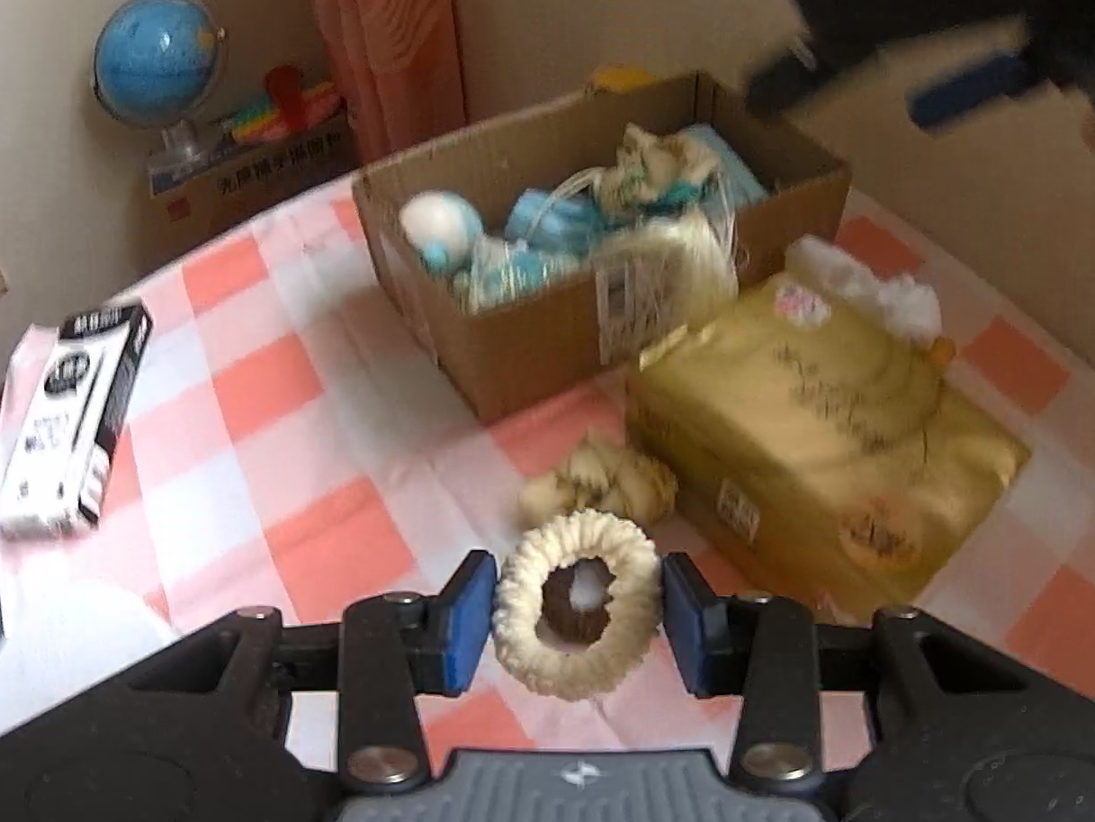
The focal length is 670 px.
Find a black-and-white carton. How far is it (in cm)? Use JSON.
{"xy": [71, 420], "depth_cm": 28.7}
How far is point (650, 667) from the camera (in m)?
0.229
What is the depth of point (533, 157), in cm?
36.5
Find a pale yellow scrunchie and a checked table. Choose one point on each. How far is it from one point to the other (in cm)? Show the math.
Pale yellow scrunchie: at (602, 483), depth: about 25.4 cm
Checked table: at (264, 434), depth: about 30.4 cm
Offset in the image plane: about 16.4 cm
Depth offset = 30.4 - 25.4 = 5.0 cm
Distance = sqrt(offset in the image plane^2 + depth offset^2) = sqrt(16.4^2 + 5.0^2) = 17.1 cm
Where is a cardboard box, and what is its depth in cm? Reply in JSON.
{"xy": [552, 344], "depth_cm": 28.1}
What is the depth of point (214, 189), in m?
0.869
